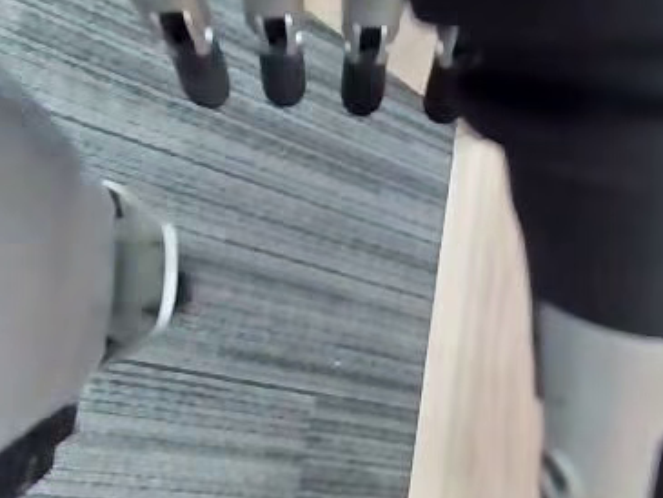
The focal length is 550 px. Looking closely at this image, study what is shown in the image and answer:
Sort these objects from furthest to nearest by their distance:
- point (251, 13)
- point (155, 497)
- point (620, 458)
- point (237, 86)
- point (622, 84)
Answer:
point (237, 86)
point (155, 497)
point (251, 13)
point (620, 458)
point (622, 84)

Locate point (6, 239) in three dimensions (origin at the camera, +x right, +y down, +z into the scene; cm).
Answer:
(-4.8, -0.2, 8.4)

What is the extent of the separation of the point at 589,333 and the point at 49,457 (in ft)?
0.46

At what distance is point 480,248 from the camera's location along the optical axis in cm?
55.9

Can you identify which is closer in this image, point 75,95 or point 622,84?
point 622,84

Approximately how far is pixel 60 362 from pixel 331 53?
516 millimetres

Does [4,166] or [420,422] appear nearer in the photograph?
[4,166]

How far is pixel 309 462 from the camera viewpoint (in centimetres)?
50.2

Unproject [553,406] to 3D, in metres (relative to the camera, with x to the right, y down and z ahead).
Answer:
(0.029, 0.020, 0.071)

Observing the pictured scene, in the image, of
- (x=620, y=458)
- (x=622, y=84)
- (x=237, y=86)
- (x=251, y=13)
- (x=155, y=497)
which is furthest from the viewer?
(x=237, y=86)

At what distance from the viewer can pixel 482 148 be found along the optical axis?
58.4 centimetres

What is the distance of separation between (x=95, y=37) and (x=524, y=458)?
1.813ft

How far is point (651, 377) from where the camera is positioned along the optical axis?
5.9 cm

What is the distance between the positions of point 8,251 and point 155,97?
435mm

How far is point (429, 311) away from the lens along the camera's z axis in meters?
0.58

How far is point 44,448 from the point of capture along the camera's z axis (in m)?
0.13

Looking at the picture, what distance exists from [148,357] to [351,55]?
0.38m

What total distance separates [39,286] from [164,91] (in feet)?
1.42

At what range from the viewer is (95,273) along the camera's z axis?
0.12 m

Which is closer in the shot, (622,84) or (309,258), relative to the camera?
(622,84)

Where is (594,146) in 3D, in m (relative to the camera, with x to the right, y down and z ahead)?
(0.024, -0.009, 0.049)

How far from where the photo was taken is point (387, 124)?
589 mm

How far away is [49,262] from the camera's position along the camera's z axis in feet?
0.32
